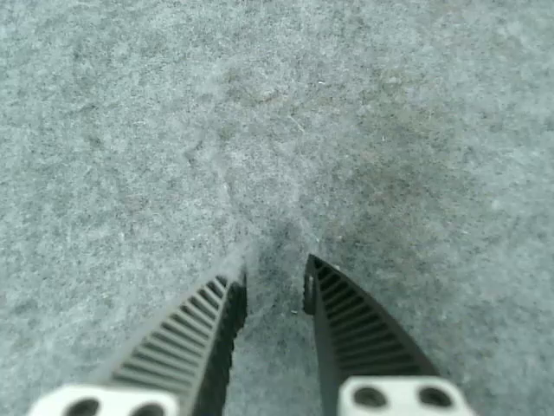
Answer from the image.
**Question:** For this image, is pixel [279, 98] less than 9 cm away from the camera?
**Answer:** Nope

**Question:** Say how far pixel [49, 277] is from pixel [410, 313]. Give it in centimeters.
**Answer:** About 14.6 cm

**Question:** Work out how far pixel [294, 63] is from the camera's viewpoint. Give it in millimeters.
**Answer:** About 188 mm

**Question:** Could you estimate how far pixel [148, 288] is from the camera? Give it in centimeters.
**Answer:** About 15.9 cm

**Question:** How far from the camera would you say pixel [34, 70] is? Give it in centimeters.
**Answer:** About 19.0 cm

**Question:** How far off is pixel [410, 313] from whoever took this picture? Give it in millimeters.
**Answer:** About 154 mm

